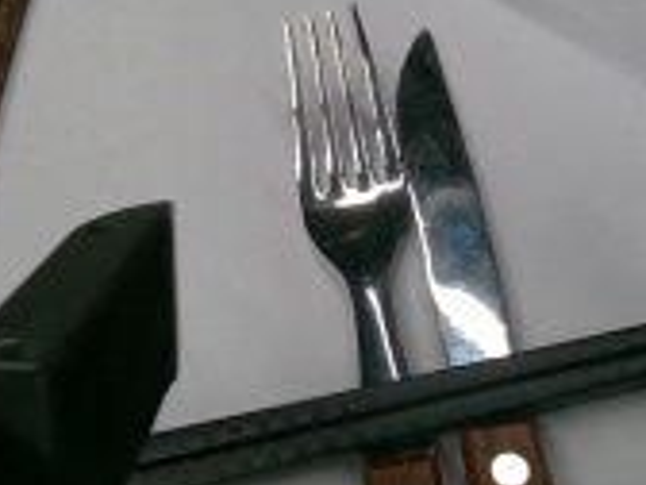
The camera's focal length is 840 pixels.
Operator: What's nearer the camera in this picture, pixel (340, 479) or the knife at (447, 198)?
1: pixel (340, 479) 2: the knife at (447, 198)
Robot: 1
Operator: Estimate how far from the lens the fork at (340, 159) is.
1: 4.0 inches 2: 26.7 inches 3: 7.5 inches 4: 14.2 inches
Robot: 3
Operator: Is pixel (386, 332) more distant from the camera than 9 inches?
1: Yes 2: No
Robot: 2
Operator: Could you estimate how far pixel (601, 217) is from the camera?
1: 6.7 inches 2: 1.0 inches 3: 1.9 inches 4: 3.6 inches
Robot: 1
